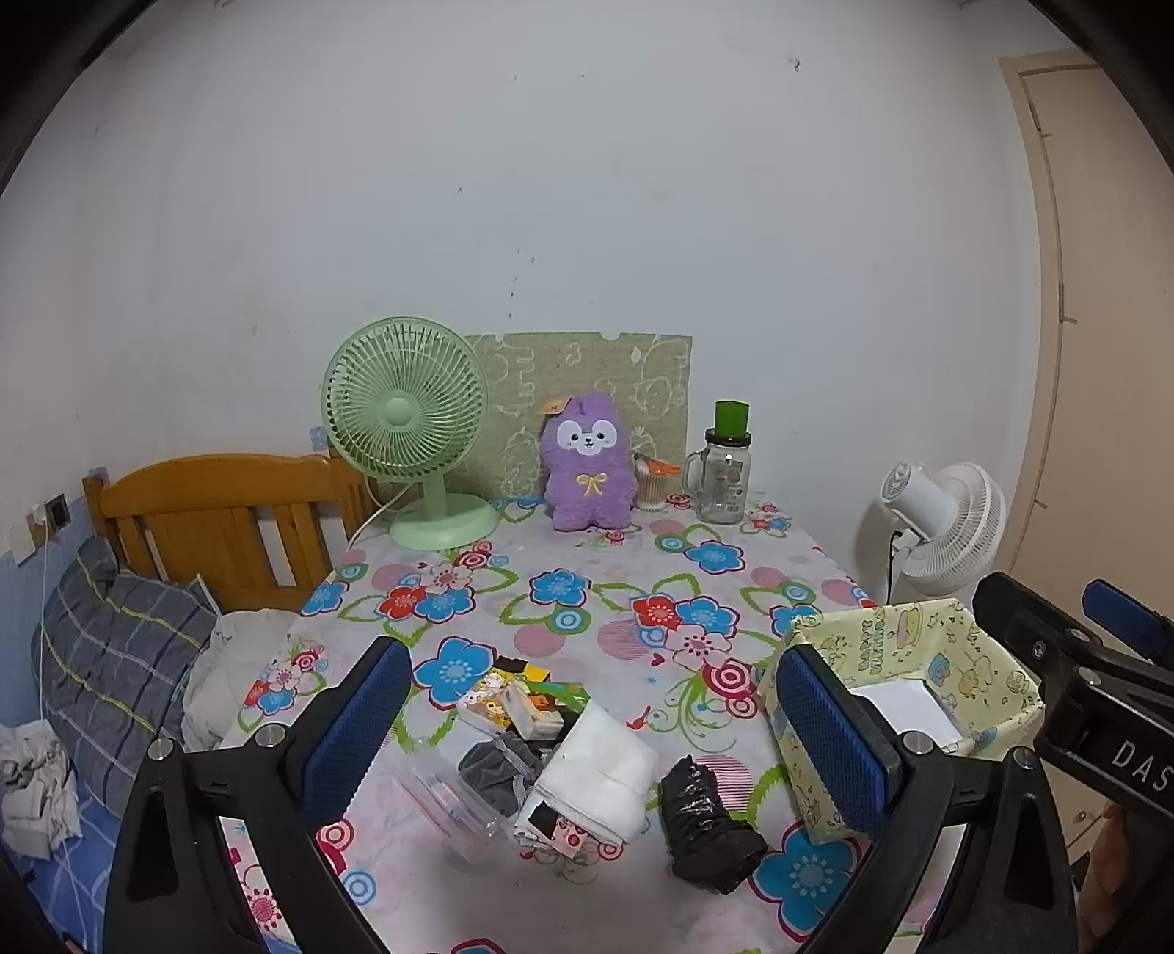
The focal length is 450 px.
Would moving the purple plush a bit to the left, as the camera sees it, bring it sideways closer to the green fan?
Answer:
yes
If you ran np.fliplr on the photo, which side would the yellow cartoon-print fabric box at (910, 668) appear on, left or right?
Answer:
left
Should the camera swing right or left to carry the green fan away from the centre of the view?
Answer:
right
